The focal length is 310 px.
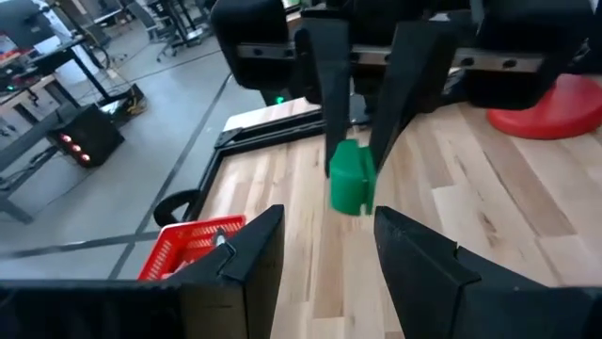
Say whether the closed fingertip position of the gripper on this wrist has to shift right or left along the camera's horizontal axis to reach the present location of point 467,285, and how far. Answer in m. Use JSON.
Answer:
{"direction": "right", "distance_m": 0.021}

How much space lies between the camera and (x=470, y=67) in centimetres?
16.1

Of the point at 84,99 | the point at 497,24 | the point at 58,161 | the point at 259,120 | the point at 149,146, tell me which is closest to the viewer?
the point at 497,24

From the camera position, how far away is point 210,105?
327.6 centimetres

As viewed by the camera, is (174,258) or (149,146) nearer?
(174,258)

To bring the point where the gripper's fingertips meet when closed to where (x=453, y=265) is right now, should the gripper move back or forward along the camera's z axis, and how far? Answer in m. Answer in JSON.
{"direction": "back", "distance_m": 0.045}

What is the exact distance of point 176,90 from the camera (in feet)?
13.34

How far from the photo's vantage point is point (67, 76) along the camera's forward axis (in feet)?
13.00

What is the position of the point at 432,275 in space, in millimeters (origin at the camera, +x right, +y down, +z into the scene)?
(29, 23, 68)

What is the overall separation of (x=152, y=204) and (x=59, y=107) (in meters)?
2.20

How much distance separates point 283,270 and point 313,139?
0.995 feet

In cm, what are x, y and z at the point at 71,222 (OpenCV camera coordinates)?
(-183.6, 39.8, 238.4)

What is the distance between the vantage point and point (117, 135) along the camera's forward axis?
332.7 centimetres

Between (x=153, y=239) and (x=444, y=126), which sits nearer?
(x=444, y=126)

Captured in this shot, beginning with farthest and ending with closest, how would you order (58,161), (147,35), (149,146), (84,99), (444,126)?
(147,35), (84,99), (58,161), (149,146), (444,126)

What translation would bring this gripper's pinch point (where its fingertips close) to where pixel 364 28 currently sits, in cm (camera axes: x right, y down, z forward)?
(2.4, -10.0, 6.1)

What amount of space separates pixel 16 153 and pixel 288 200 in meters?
3.42

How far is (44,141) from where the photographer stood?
3.34 meters

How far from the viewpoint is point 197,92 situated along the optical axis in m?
3.74

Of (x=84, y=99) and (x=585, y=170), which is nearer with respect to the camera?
(x=585, y=170)

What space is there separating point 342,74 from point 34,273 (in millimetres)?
2729

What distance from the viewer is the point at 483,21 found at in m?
0.15

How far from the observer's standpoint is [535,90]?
16.2 centimetres

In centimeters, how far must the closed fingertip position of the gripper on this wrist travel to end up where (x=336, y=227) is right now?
34.9

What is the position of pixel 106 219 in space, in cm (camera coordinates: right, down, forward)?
(-145.4, 35.2, 223.7)

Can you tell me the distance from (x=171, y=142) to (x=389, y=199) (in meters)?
2.82

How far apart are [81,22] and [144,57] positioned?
3.215 feet
